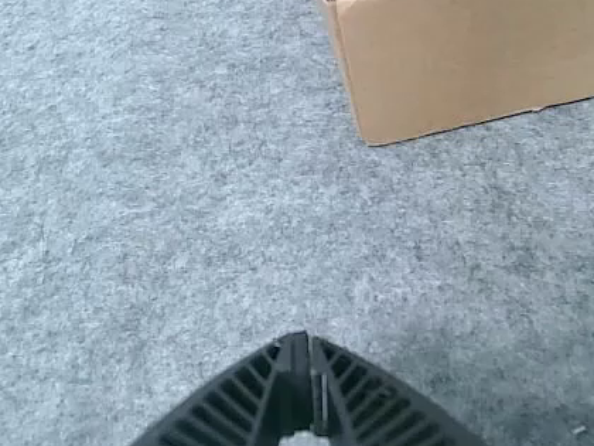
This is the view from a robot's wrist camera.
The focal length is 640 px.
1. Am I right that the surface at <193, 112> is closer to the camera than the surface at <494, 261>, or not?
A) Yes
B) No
B
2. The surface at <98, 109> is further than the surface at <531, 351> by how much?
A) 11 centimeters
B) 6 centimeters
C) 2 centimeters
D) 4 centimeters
A
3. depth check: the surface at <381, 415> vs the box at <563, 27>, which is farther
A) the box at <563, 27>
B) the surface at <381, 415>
A
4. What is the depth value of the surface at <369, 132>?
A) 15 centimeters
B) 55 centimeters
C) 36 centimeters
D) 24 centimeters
D
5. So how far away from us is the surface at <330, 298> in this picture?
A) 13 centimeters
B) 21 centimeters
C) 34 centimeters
B
